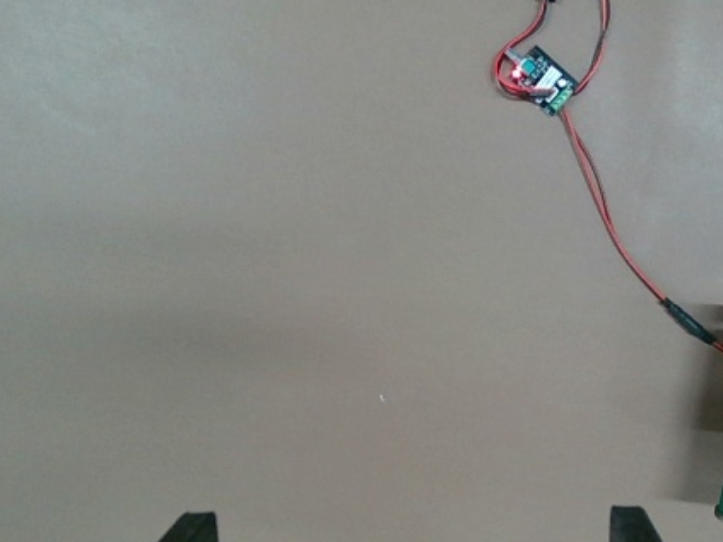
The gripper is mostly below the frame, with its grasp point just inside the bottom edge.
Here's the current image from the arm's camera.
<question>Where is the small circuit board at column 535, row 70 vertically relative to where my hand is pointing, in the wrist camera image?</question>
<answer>Move 0.194 m up.</answer>
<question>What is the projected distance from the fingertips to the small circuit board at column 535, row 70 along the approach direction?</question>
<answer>About 0.395 m along the axis.</answer>
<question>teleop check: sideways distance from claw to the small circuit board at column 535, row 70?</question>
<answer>Estimate: 0.071 m right.</answer>
